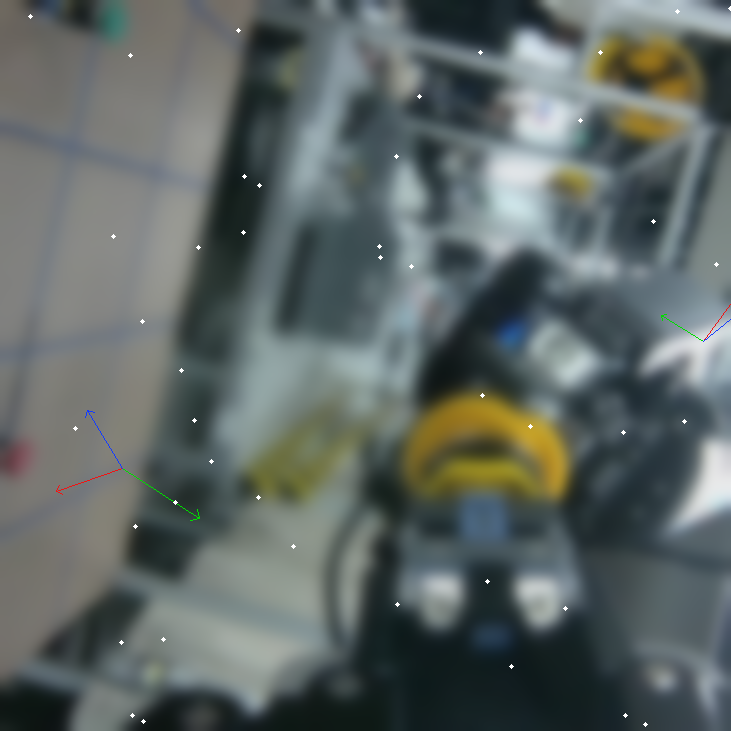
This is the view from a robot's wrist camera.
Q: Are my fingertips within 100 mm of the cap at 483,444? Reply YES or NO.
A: YES
